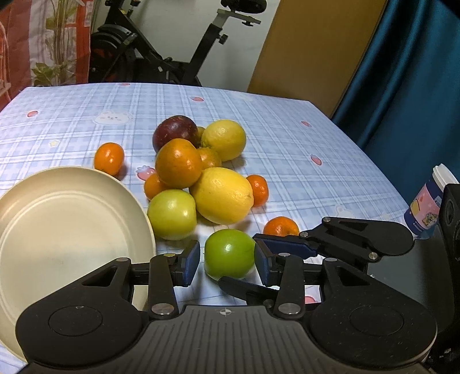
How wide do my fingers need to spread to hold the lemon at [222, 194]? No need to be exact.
6 cm

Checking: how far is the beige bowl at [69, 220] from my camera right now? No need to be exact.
17 cm

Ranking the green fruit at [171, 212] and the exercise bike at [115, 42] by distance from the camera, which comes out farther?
the exercise bike

